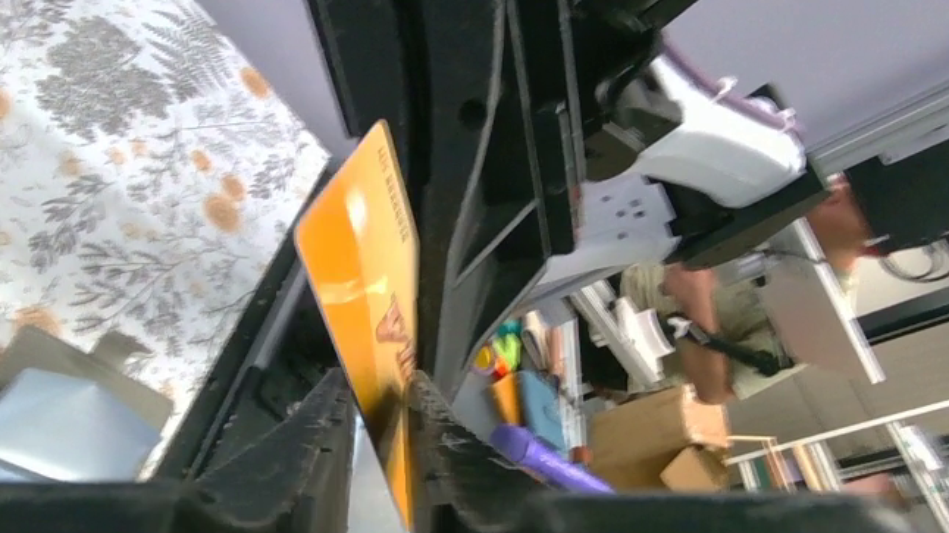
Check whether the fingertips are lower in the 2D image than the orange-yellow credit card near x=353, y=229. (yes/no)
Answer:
Yes.
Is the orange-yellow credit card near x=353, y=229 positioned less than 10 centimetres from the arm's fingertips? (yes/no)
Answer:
Yes.
